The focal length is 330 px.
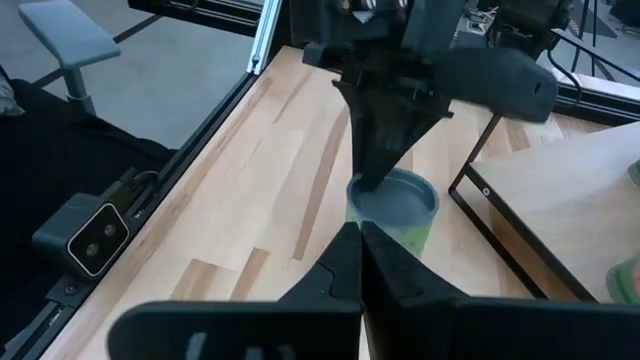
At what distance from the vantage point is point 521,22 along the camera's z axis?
1.378 feet

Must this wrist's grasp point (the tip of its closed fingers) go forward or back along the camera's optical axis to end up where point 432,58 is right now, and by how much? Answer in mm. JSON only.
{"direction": "forward", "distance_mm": 73}

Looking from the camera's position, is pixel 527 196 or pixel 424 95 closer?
pixel 424 95

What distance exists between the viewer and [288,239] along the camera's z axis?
0.972 feet

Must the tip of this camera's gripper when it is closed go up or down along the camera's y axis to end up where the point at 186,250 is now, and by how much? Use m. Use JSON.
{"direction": "down", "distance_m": 0.040}

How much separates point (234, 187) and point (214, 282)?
0.335ft

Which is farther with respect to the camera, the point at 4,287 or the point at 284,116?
the point at 284,116

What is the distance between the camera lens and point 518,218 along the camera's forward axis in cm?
29.0

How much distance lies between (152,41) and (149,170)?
2.265 metres

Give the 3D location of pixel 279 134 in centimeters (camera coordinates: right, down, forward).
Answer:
(-5.4, -5.7, 39.4)

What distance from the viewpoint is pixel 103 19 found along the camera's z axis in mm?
2275

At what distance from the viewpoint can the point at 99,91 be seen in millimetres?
1725

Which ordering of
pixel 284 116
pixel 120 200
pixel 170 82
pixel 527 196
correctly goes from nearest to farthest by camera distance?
pixel 120 200, pixel 527 196, pixel 284 116, pixel 170 82

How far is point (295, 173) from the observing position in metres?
0.353

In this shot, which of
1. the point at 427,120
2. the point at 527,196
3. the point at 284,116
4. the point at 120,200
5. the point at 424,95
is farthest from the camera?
the point at 284,116

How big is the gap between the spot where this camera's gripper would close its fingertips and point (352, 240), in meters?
0.022

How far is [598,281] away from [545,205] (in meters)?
0.076

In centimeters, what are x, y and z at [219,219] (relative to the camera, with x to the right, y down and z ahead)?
(-9.7, 3.5, 30.0)

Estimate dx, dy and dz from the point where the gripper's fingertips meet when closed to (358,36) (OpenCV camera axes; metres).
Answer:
(0.008, -0.099, 0.070)

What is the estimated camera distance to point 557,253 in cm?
26.8

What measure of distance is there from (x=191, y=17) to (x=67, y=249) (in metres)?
0.494

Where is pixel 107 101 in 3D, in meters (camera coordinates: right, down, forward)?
(-1.131, -0.416, 1.675)

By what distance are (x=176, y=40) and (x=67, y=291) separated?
236.6 cm

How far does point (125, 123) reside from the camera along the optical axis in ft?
5.183

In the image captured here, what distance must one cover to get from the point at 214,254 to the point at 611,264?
333 millimetres

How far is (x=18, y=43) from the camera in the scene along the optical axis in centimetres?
187.9

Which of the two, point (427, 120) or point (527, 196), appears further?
point (527, 196)
